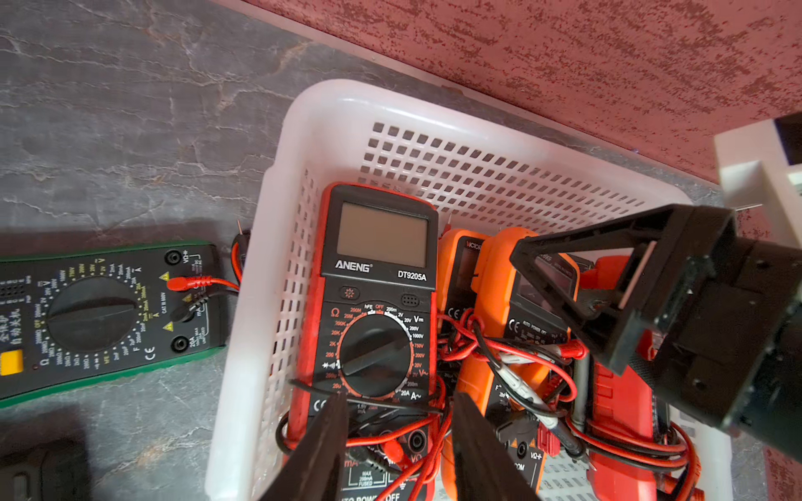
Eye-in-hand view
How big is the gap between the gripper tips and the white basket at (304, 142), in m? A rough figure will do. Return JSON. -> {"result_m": 0.14}
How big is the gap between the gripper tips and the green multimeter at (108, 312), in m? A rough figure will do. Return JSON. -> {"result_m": 0.20}
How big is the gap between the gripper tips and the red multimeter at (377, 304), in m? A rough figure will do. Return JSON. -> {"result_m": 0.09}
